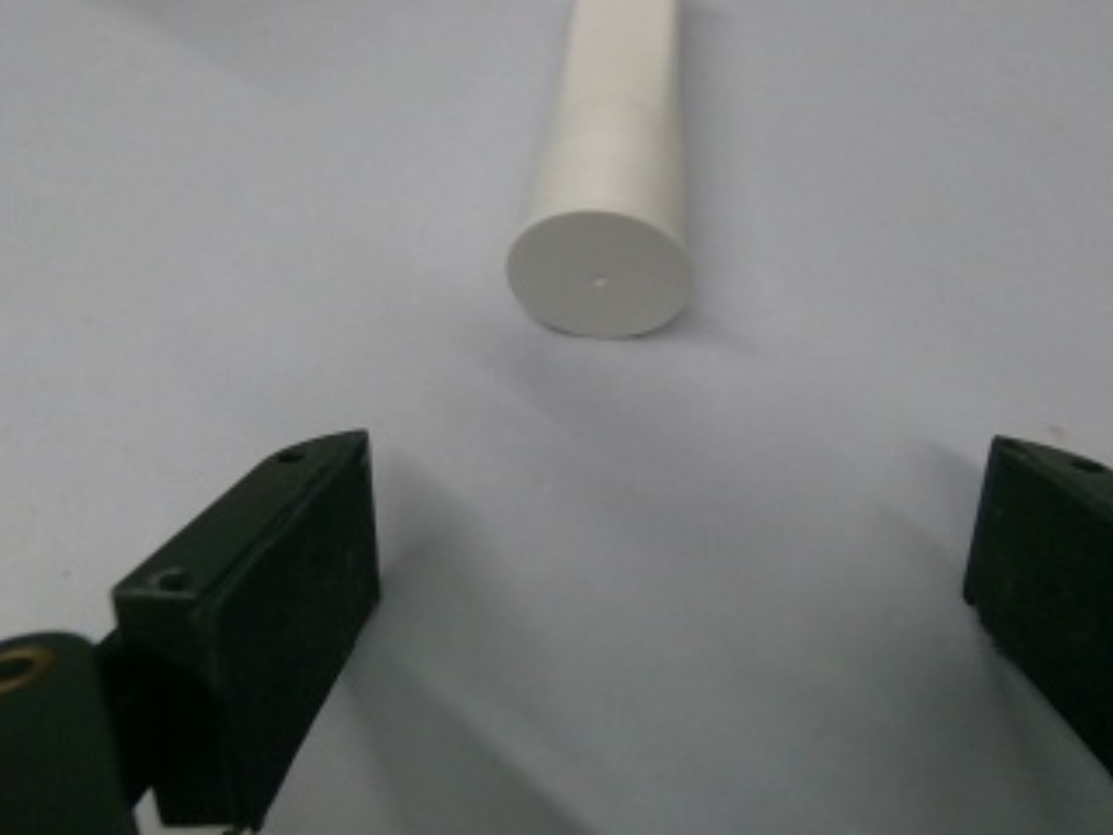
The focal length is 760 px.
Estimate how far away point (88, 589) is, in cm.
10.1
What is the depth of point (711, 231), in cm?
13.2
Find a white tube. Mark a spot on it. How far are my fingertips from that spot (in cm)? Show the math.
Where the fingertips would meet: pixel (656, 461), depth ≈ 11.2 cm
White tube: pixel (596, 266), depth ≈ 10.6 cm
Ahead = object depth − fingertip depth = 10.6 − 11.2 = -0.6 cm
Right of the fingertips ≈ -0.9 cm
Down from the fingertips ≈ -2.8 cm
Total distance = √(ahead² + right² + down²) = √((-0.6)² + (-0.9)² + (-2.8)²) = 3.0 cm
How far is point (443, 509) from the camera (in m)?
0.107
